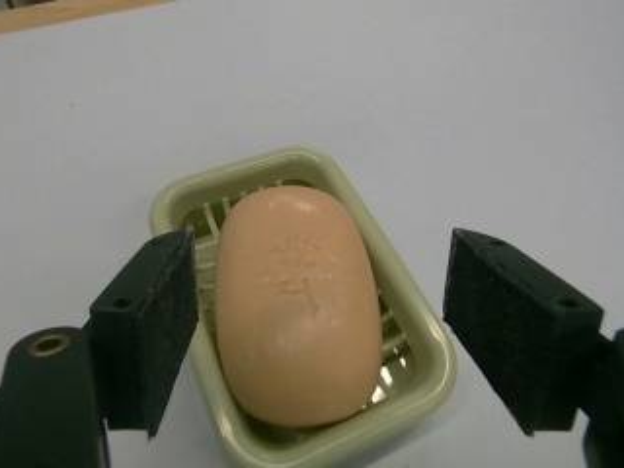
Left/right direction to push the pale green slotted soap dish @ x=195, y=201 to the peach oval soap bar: right.
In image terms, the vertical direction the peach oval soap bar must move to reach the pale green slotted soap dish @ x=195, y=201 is up.
